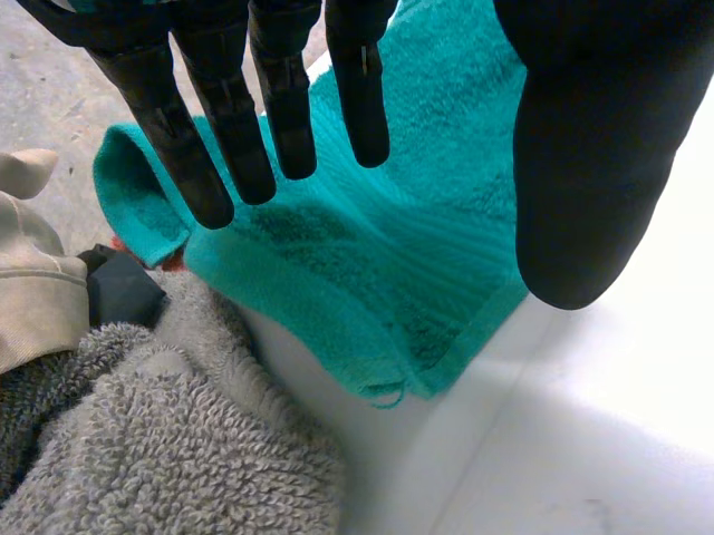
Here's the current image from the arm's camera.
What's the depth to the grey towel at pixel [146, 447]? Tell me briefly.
0.087 metres or so.
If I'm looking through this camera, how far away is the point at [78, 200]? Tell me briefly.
Estimated at 0.507 metres.
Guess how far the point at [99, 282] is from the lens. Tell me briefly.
Approximately 0.214 metres.
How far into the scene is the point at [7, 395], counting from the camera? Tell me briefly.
It's 0.139 metres away.
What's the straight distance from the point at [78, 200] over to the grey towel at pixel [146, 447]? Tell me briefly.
About 0.520 metres.
